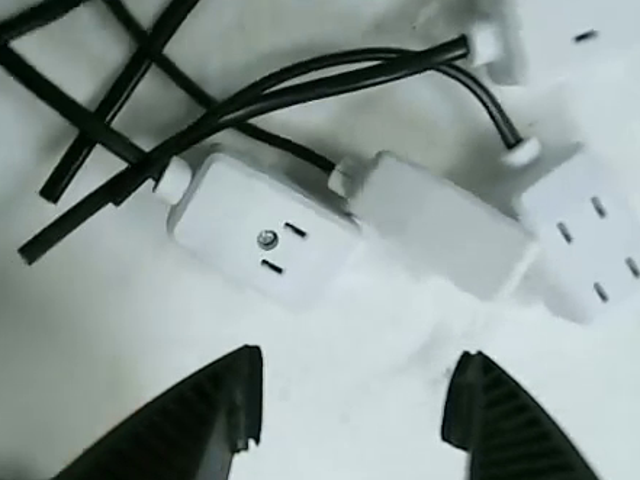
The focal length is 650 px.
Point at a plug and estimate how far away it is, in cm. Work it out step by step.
Pixel: (283, 242)
Edges: (163, 177), (338, 272)
Span in pixels = sqrt((338 - 163)^2 + (272 - 177)^2) = 199 px
Real span: about 5.3 cm
Distance = focal length * real span / span in pixels = 650 * 5.3 / 199 = 17.3 cm
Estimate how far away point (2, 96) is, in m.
0.176
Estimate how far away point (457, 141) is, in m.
0.193
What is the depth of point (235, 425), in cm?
12.2
